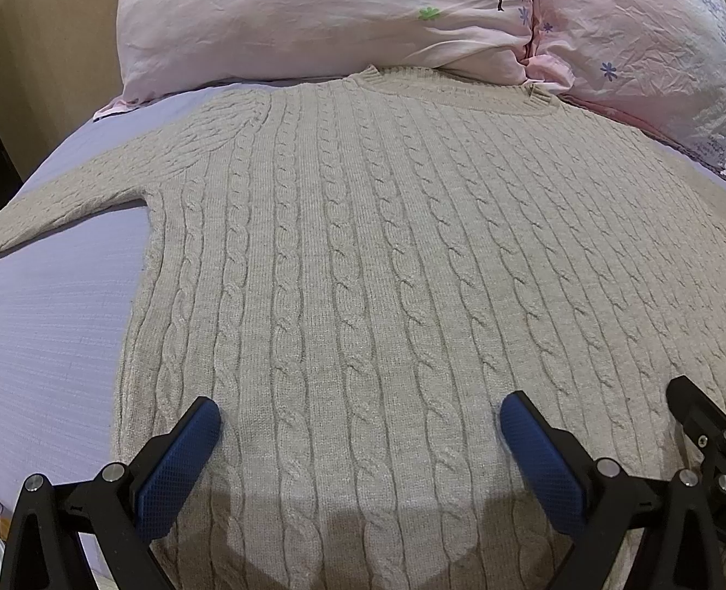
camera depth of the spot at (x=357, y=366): 12.2 centimeters
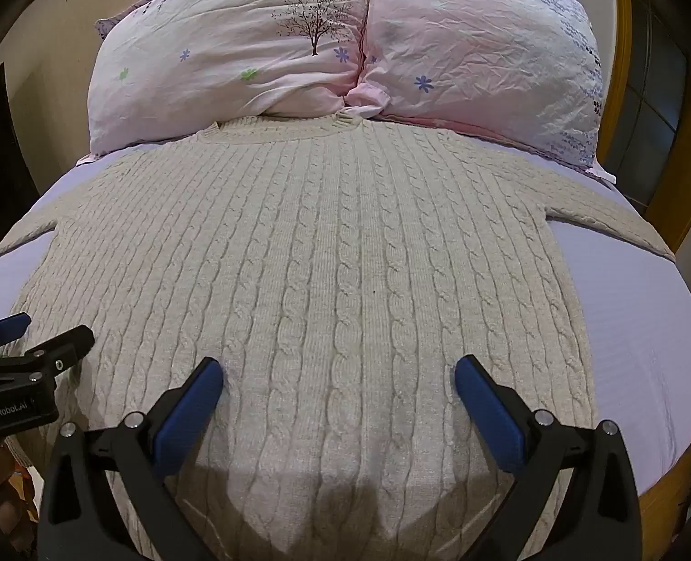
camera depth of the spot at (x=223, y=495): 7.4 centimeters
